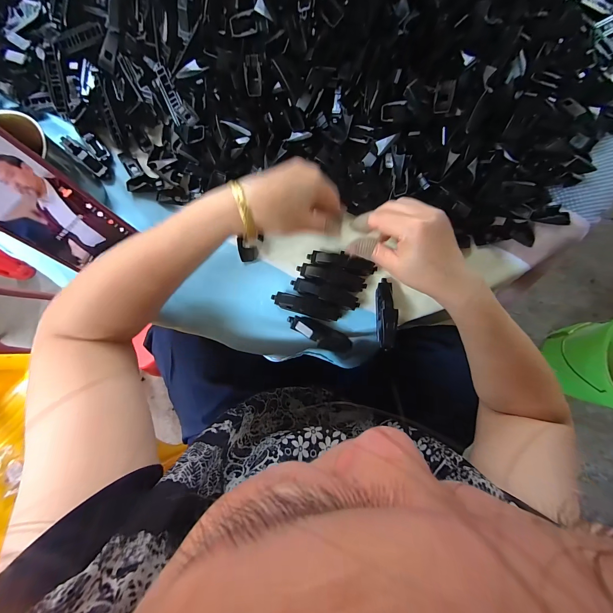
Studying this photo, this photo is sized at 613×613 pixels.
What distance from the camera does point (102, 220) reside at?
0.973 ft

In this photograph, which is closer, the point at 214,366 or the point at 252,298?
the point at 252,298

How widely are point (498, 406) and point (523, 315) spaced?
1083 millimetres

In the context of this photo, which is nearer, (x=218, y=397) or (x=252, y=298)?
(x=252, y=298)

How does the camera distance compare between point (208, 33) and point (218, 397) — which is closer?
point (208, 33)

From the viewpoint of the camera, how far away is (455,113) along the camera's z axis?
28.7 cm

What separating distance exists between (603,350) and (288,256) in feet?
3.263

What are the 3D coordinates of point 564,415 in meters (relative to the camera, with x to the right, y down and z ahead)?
(0.263, 0.111, 0.280)

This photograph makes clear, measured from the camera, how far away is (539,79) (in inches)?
11.98

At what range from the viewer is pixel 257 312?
323 millimetres

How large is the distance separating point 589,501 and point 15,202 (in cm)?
175.9

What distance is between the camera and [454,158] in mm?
309

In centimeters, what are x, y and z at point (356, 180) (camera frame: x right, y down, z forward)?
(6.1, -15.3, 33.4)

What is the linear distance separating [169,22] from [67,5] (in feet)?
0.425

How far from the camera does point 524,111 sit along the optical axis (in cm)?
30.7

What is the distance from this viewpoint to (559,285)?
114.8 cm

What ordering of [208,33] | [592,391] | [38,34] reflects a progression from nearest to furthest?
[208,33] → [38,34] → [592,391]

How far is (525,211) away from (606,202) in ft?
0.419

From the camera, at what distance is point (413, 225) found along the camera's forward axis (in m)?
0.246

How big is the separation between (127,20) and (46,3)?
103 millimetres

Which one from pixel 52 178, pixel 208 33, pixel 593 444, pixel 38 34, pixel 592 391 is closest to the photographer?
pixel 52 178

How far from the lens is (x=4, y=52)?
34.2 cm

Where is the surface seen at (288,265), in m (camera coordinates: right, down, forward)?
(-0.022, -0.049, 0.329)
